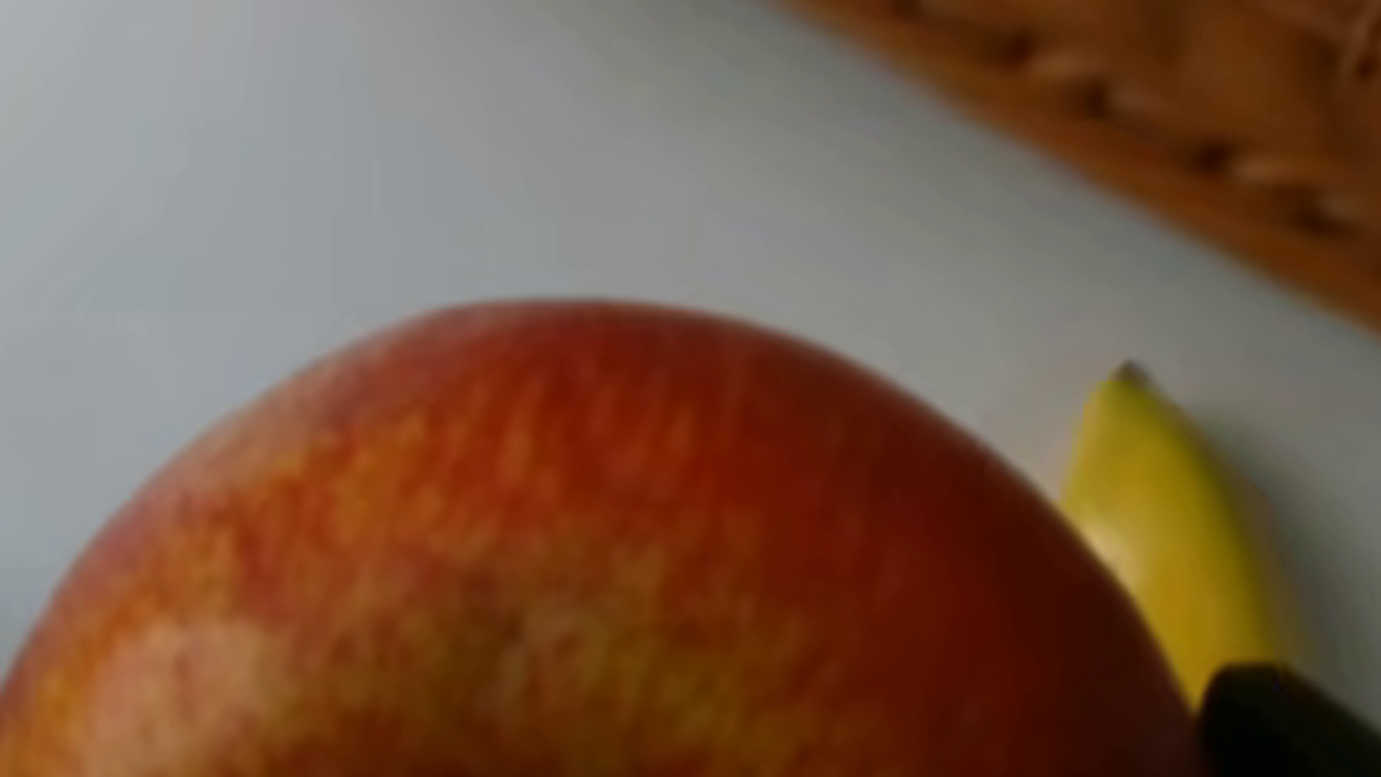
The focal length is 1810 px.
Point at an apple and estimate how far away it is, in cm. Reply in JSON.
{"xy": [572, 650], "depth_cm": 9.1}
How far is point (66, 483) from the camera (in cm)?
31.1
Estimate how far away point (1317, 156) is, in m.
0.239
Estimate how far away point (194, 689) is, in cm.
9.1
